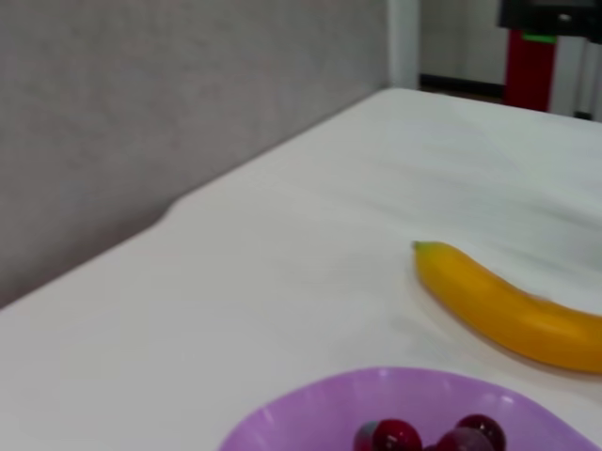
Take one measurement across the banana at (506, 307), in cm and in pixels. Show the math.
True size ≈ 4.3 cm
Edges: (492, 340), (516, 288)
Apparent size = √((516 − 492)² + (340 − 288)²) = 57 px
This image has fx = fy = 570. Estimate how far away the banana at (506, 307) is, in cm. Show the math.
Distance from the camera = focal length × true size / apparent size = 570 × 4.3 / 57 = 43.0 cm
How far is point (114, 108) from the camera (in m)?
0.559
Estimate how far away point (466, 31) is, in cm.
279.7
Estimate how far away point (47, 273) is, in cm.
56.3
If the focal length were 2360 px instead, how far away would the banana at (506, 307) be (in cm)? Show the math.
Distance from the camera = focal length × true size / apparent size = 2360 × 4.3 / 57 = 178.0 cm
